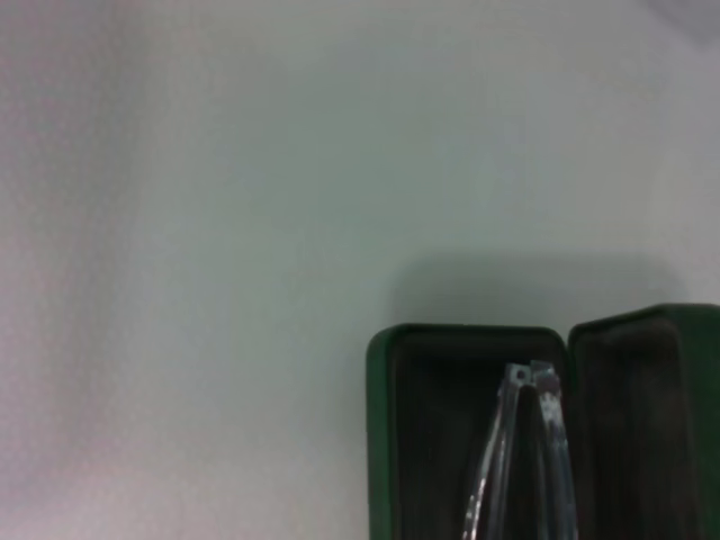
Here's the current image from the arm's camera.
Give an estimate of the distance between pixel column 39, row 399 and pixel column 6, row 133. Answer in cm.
7.7 cm

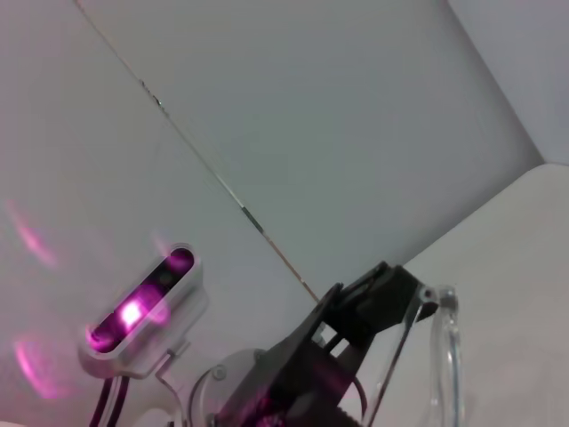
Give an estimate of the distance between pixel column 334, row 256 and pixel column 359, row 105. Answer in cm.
19.4 cm

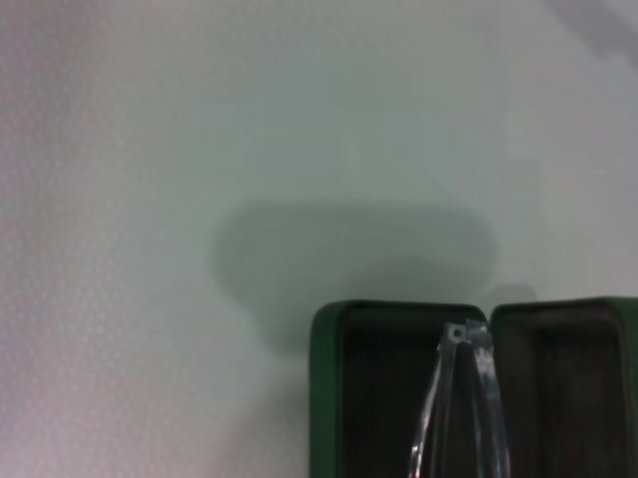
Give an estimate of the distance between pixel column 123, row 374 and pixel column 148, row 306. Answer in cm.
2.0 cm

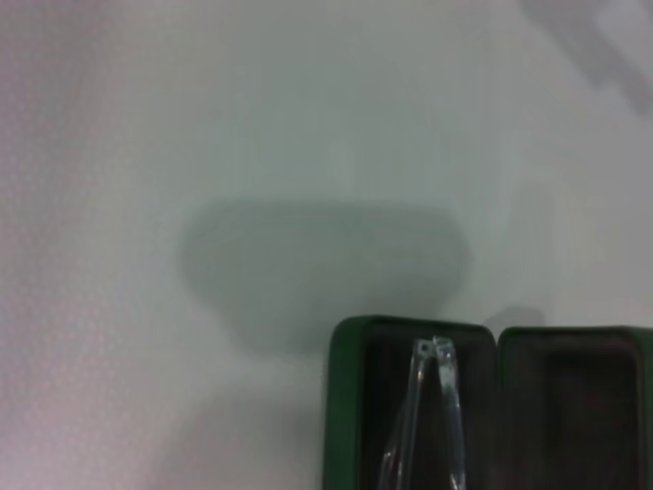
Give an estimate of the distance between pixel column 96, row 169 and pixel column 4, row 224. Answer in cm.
2.8 cm

